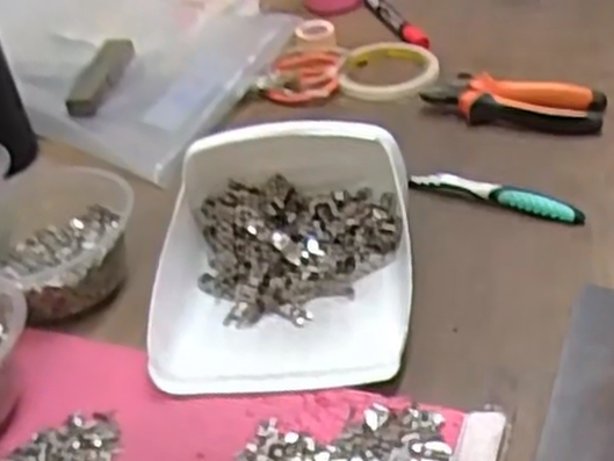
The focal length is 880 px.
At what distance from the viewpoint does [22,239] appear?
0.64 m

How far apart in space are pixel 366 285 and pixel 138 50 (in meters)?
0.41

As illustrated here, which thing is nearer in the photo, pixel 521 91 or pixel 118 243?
pixel 118 243

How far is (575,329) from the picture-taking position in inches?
19.92

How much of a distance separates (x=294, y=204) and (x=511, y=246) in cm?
15.0

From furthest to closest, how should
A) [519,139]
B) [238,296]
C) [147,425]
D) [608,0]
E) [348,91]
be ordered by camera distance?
[608,0] > [348,91] > [519,139] > [238,296] > [147,425]

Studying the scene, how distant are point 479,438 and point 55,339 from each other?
0.27 meters

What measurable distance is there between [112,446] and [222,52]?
446mm

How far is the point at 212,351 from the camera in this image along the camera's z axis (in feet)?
1.75

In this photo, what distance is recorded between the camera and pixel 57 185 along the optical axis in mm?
636

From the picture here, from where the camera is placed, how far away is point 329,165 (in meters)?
0.60

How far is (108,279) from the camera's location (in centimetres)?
59.0

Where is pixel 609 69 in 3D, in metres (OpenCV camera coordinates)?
(0.272, -0.145, 0.766)

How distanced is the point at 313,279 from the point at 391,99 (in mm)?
256

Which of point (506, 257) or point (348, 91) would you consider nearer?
point (506, 257)

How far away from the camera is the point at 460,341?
1.702 feet

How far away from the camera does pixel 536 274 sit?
21.87 inches

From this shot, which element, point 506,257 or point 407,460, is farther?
point 506,257

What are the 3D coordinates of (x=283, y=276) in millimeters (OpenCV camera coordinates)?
(-14, 29, 566)

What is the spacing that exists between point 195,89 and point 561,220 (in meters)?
0.36

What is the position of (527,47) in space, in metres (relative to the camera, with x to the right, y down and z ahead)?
(0.211, -0.176, 0.825)

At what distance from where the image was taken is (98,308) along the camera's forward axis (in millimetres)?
603

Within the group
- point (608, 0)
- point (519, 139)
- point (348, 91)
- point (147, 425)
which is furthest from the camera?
point (608, 0)
